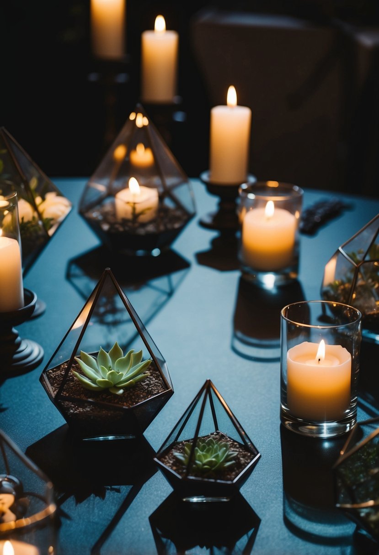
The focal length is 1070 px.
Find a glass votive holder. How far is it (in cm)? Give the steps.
Position in the image: (319, 367)
Opposite edges: (318, 436), (320, 301)
Apparent span = √((320 − 318)² + (436 − 301)²) = 135 px
Physical span ≈ 13.6 cm
Depth = focal length × physical span / apparent span = 1070 × 13.6 / 135 = 107.8 cm
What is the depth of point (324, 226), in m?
1.666
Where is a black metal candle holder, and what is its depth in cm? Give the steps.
Position in the image: (224, 203)
Opposite edges: (219, 230), (226, 184)
Apparent span = √((226 − 219)² + (230 − 184)²) = 47 px
Physical span ≈ 7.1 cm
Depth = focal length × physical span / apparent span = 1070 × 7.1 / 47 = 161.6 cm
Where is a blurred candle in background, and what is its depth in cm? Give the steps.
Position in the image: (229, 142)
Opposite edges: (227, 184), (232, 85)
Apparent span = √((232 − 227)² + (184 − 85)²) = 99 px
Physical span ≈ 15.1 cm
Depth = focal length × physical span / apparent span = 1070 × 15.1 / 99 = 163.2 cm
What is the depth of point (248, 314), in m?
1.351
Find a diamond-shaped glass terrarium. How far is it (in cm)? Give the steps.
Position in the image: (108, 369)
Opposite edges: (105, 269), (110, 438)
Apparent span = √((110 − 105)² + (438 − 269)²) = 169 px
Physical span ≈ 16.8 cm
Depth = focal length × physical span / apparent span = 1070 × 16.8 / 169 = 106.4 cm
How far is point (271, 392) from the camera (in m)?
1.158
